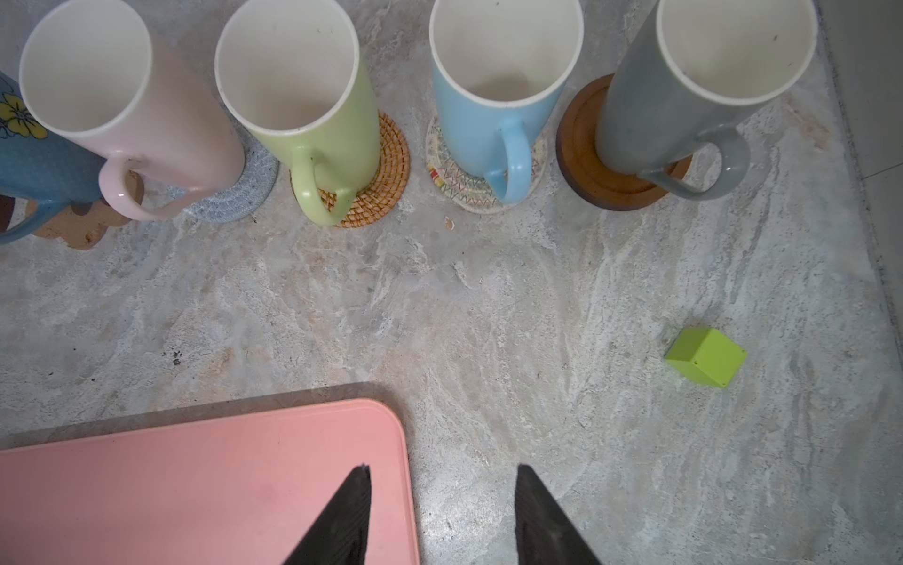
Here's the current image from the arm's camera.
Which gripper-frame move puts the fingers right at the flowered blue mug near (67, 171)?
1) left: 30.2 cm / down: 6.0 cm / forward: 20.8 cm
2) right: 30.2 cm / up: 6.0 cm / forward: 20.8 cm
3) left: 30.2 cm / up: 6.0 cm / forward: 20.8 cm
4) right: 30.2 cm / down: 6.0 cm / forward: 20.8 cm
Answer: 3) left: 30.2 cm / up: 6.0 cm / forward: 20.8 cm
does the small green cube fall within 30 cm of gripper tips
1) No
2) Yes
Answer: 2) Yes
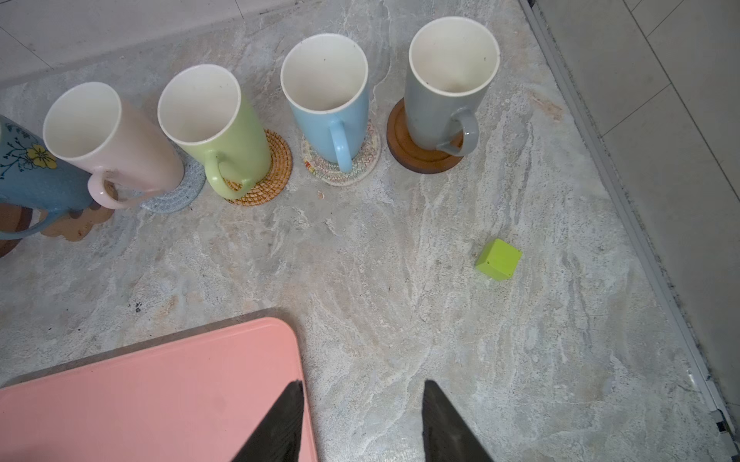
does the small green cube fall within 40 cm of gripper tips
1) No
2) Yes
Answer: 2) Yes
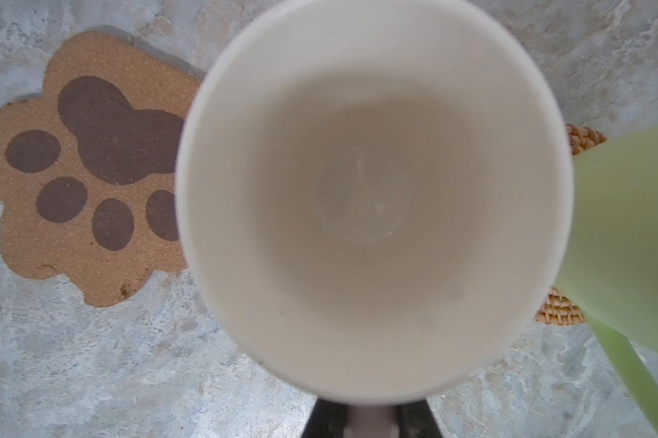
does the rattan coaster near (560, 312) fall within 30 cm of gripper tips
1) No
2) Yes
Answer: 2) Yes
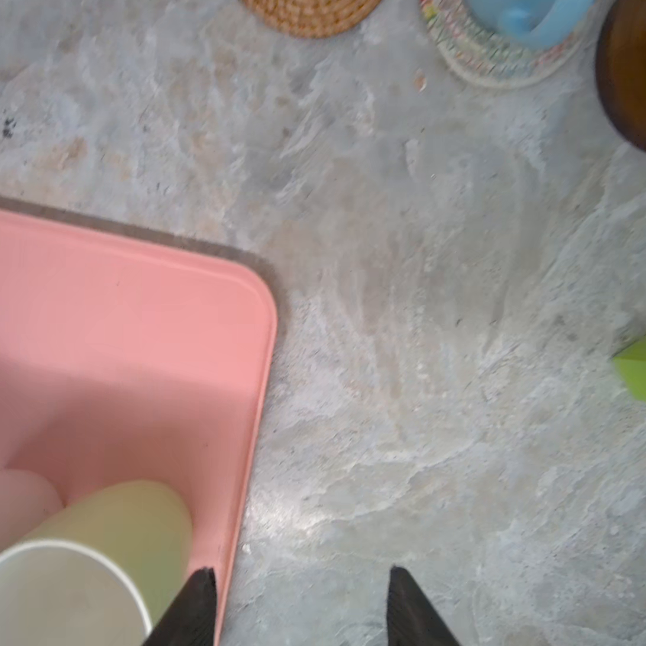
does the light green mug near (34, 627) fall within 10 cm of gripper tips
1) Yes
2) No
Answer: 2) No
